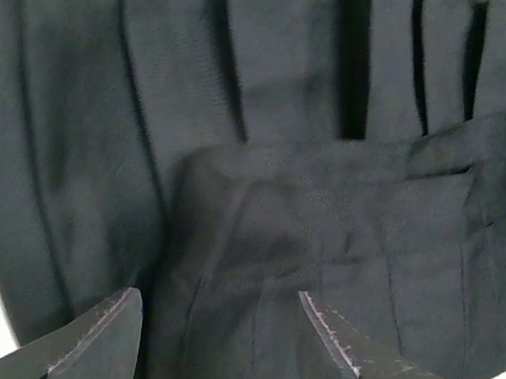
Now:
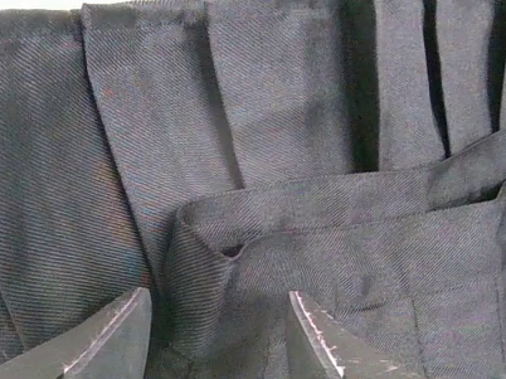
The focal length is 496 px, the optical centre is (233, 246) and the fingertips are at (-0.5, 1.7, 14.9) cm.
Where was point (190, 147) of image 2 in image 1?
[204, 100]
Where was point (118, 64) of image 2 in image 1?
[149, 18]
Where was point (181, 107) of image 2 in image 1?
[199, 63]
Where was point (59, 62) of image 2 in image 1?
[102, 8]
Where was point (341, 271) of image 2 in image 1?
[328, 227]
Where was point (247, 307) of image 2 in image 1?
[246, 243]
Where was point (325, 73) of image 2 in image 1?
[323, 49]
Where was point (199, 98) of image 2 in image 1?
[214, 58]
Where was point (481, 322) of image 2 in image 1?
[446, 284]
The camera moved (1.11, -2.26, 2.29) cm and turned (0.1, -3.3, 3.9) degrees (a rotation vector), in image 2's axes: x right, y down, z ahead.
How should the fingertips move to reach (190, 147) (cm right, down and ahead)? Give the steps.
In image 1: (204, 100)
Lens distortion: small
Without the rotation = (204, 100) rotated by (-0.1, 3.3, -3.9) degrees = (223, 103)
Disparity in y = 103 − 147 = -44 px
Pixels from centre = 103 − 246 = -143 px
Depth = (focal length × move down − pixels from centre × move ahead) ÷ disparity = (496 × (-2.26) − (-143) × 2.29) ÷ (-44) = (-1120.96 − (-327.47)) ÷ (-44) = -793.49 ÷ (-44) = 18.0 cm
Right of the camera = (x − centre x) × depth ÷ focal length = (190 − 233) × 18.0 ÷ 496 = -1.6 cm
Down from the camera = (y − centre y) × depth ÷ focal length = (147 − 246) × 18.0 ÷ 496 = -3.6 cm
From the fingertips = (right, down, depth) − fingertips = (-1.6, -3.6, 18.0) − (-0.5, 1.7, 14.9) = (-1.1, -5.3, 3.1) cm
Between the fingers? no
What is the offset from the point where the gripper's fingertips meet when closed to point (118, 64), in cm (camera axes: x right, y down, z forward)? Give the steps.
In image 1: (149, 18)
Lens distortion: small
Without the rotation = (149, 18) rotated by (-0.1, 3.3, -3.9) degrees = (163, 26)
Disparity in x = 163 − 118 = 45 px
Pixels from centre = 163 − 233 = -70 px
Depth = (focal length × move right − pixels from centre × move ahead) ÷ disparity = (496 × 1.11 − (-70) × 2.29) ÷ 45 = (550.56 − (-160.3)) ÷ 45 = 710.86 ÷ 45 = 15.8 cm
Right of the camera = (x − centre x) × depth ÷ focal length = (118 − 233) × 15.8 ÷ 496 = -3.7 cm
Down from the camera = (y − centre y) × depth ÷ focal length = (64 − 246) × 15.8 ÷ 496 = -5.8 cm
From the fingertips = (right, down, depth) − fingertips = (-3.7, -5.8, 15.8) − (-0.5, 1.7, 14.9) = (-3.2, -7.5, 0.9) cm
Between the fingers? no
